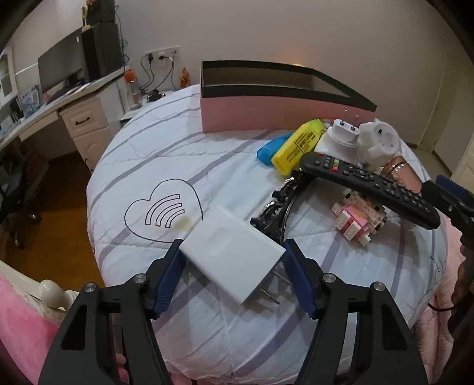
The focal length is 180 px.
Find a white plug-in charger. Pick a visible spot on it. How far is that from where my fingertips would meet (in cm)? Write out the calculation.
Where the fingertips would meet: at (232, 242), depth ≈ 13.1 cm
White plug-in charger: at (224, 246), depth ≈ 9.7 cm
Ahead = object depth - fingertip depth = 9.7 - 13.1 = -3.4 cm
Right of the fingertips ≈ -0.4 cm
Down from the fingertips ≈ -0.7 cm
Total distance = √(ahead² + right² + down²) = √((-3.4)² + (-0.4)² + (-0.7)²) = 3.5 cm
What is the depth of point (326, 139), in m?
0.16
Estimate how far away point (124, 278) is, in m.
0.10
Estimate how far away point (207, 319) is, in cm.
8.6
